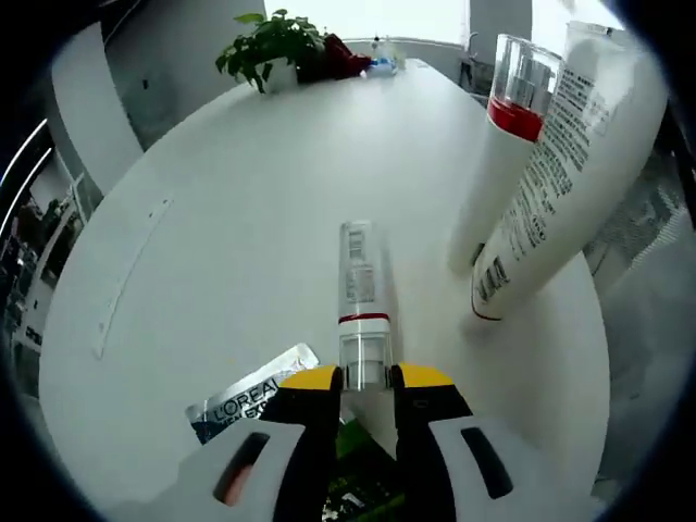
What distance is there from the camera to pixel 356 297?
0.139 m

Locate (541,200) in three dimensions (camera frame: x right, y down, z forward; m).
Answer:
(0.069, -0.022, 0.061)

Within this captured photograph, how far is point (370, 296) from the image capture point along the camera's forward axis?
0.139 metres

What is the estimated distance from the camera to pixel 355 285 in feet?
0.477

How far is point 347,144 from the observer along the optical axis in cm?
30.0

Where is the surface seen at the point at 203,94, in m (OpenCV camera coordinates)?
(-1.622, -1.816, 1.608)

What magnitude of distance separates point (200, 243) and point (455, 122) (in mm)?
454

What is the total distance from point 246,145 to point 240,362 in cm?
36.3

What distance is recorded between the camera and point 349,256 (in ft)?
0.518

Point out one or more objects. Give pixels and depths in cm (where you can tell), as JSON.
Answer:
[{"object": "potted green plant", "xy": [270, 49]}, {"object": "silver sachet", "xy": [248, 394], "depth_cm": 12.9}, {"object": "round white tabletop", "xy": [218, 218], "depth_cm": 23.6}]

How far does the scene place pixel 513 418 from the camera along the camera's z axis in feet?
0.336

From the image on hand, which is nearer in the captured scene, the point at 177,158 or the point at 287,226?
the point at 287,226

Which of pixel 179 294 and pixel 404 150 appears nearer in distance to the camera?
pixel 179 294

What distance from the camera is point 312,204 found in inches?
9.02

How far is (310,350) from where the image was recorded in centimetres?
14.7

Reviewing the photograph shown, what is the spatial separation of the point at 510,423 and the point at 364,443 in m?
0.103

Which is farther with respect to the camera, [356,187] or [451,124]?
[451,124]

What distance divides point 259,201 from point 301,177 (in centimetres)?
5.8
